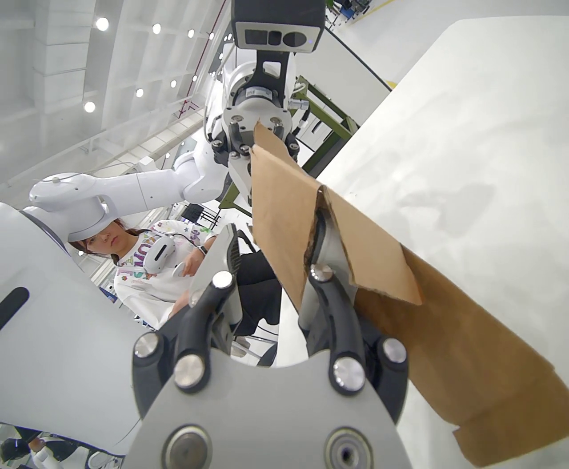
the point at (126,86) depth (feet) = 13.9
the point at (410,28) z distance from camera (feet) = 5.2
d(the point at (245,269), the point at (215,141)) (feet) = 2.4
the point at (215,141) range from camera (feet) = 0.7
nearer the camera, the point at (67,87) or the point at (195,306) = point at (195,306)
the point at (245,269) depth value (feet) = 2.9
